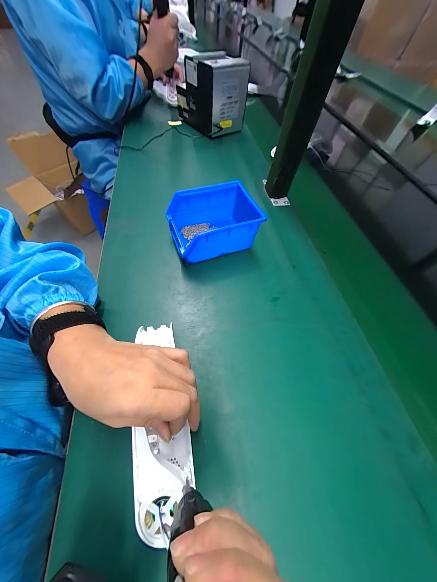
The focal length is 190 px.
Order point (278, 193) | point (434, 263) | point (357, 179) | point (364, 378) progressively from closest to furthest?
point (364, 378) → point (278, 193) → point (357, 179) → point (434, 263)

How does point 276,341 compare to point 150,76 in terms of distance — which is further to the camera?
point 150,76

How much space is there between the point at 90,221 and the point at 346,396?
1.428 metres

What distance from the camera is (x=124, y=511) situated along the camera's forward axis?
0.602 ft

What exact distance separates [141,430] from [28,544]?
99 millimetres

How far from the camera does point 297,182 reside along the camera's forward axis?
19.78 inches

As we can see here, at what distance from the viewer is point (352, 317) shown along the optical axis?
11.80 inches

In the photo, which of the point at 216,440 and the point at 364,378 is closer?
the point at 216,440

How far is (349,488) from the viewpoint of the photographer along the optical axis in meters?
0.190

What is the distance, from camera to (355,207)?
0.802m

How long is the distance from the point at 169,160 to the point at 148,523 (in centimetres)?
64.8

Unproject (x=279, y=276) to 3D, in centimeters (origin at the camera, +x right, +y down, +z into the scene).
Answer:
(10.5, -2.5, 33.1)

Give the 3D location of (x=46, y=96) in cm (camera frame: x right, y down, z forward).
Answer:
(-51.6, -58.3, 57.3)

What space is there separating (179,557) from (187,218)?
1.225ft

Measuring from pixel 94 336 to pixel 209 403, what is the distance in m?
0.151

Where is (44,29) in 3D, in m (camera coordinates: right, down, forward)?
(-0.389, -0.584, 0.428)

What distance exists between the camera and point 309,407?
0.233 meters

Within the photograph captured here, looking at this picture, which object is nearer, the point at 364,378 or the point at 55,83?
the point at 364,378

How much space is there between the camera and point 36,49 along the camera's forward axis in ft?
1.546

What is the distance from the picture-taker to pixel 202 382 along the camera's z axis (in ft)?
0.793

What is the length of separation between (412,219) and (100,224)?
140.2 cm

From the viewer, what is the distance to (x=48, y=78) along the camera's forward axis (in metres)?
0.525

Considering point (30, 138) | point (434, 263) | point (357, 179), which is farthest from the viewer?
point (30, 138)
